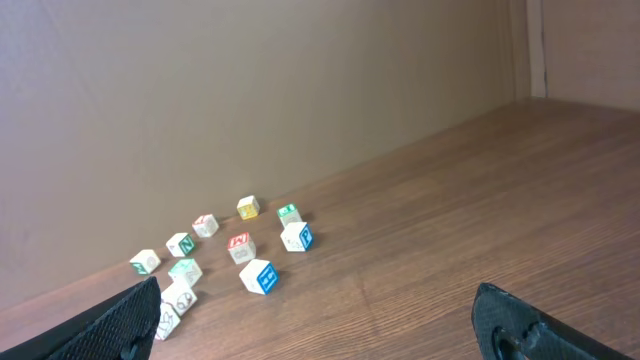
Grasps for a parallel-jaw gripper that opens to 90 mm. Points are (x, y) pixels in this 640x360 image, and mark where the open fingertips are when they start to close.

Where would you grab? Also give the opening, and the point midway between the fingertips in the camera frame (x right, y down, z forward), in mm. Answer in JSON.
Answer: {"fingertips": [[228, 259], [261, 245]], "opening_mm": 54, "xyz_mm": [-109, 111, 491]}

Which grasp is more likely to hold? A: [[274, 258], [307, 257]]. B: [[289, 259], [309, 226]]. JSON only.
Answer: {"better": "B", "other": "misses"}

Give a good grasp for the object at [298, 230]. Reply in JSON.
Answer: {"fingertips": [[281, 246], [314, 244]]}

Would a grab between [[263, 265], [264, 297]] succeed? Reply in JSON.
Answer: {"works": true}

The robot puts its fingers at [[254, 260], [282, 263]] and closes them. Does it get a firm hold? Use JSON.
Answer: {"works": false, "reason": "misses"}

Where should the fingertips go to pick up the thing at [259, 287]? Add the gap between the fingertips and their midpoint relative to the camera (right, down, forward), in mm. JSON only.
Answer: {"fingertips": [[238, 281], [285, 282]], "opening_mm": 75, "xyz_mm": [-71, 132, 413]}

